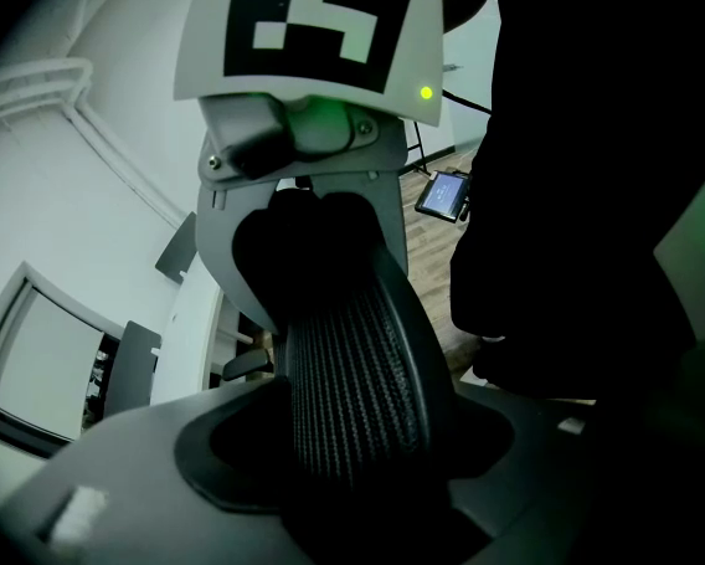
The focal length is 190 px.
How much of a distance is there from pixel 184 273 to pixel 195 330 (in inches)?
31.94

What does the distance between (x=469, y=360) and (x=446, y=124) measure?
7.653ft

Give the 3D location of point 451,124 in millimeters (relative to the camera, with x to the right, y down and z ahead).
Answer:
(1113, -1776, 1612)

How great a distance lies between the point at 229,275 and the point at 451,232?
63.26 inches

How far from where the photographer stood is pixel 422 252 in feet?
4.601

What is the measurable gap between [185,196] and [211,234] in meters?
2.260

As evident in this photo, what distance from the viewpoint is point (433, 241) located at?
141.6 cm

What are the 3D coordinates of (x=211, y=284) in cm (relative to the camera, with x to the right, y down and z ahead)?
(-77.4, 1.0, 88.5)

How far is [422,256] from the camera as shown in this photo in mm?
1385

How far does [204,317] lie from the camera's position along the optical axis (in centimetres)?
75.4

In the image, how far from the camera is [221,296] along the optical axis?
0.890 metres

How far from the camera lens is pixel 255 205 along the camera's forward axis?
3.47 inches

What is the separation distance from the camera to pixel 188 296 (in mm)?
974

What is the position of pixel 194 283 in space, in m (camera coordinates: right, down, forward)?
(-1.051, 0.003, 1.022)

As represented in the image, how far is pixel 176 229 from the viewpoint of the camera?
4.423 feet

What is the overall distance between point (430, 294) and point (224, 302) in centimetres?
179.6

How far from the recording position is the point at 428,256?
1364mm
